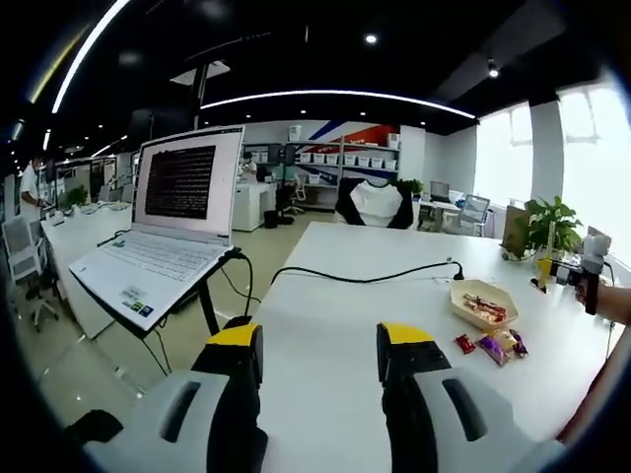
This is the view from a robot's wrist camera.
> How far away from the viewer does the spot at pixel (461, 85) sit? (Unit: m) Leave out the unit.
2.04
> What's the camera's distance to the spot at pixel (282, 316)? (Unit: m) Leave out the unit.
0.37
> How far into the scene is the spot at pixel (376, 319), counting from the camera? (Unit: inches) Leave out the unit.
15
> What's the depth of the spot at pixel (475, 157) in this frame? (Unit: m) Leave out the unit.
3.13
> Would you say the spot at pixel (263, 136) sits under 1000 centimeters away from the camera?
yes
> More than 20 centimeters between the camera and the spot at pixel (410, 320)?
yes
